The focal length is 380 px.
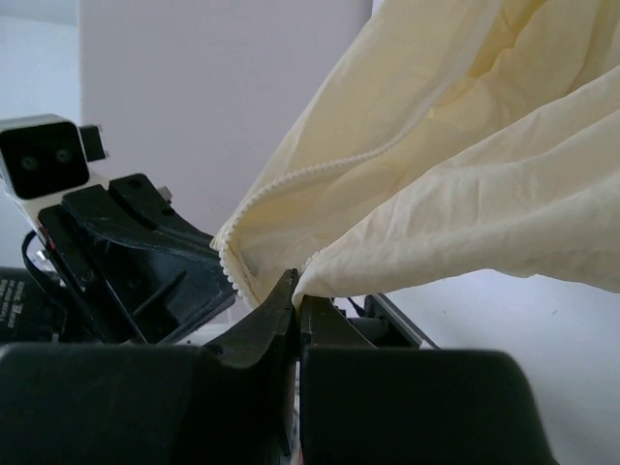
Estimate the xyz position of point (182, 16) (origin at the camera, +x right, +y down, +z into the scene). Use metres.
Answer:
(-0.254, -0.397, 0.703)

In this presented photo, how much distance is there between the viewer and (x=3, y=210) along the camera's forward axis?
1541 mm

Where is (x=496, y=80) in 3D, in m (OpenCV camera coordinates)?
(0.140, -0.117, 0.296)

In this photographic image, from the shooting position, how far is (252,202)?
175 millimetres

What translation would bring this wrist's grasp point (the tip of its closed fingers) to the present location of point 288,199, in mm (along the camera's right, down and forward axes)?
(-9, -34, 38)

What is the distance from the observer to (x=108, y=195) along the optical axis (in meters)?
0.22

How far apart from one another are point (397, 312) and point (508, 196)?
17.61 inches

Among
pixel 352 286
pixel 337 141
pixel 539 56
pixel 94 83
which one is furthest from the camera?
pixel 94 83

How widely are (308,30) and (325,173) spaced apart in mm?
675

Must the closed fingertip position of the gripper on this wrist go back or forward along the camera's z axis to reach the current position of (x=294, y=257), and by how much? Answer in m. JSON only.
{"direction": "forward", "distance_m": 0.032}

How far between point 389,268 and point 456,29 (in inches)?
7.43

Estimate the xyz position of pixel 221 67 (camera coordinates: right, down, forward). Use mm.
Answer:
(-189, -315, 734)

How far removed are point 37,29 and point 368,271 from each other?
201.5 centimetres

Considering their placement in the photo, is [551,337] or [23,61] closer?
[551,337]

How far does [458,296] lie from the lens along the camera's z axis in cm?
41.9

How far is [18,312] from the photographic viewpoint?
0.24 metres

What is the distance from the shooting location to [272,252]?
180 mm

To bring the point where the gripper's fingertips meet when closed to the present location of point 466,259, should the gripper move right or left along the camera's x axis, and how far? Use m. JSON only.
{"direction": "right", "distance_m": 0.058}

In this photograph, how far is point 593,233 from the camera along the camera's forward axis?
0.13 metres

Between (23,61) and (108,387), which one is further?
(23,61)

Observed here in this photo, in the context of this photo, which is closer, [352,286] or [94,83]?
[352,286]

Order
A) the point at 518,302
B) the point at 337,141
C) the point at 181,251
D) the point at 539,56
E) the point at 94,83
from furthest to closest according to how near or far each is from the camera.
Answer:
the point at 94,83
the point at 518,302
the point at 539,56
the point at 337,141
the point at 181,251

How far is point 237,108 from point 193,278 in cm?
64.4

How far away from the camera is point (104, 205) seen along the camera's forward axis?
213mm

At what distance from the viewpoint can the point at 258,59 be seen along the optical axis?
0.75 meters

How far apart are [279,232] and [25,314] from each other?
18.2 centimetres

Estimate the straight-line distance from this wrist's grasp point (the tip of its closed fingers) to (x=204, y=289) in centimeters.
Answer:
5.4
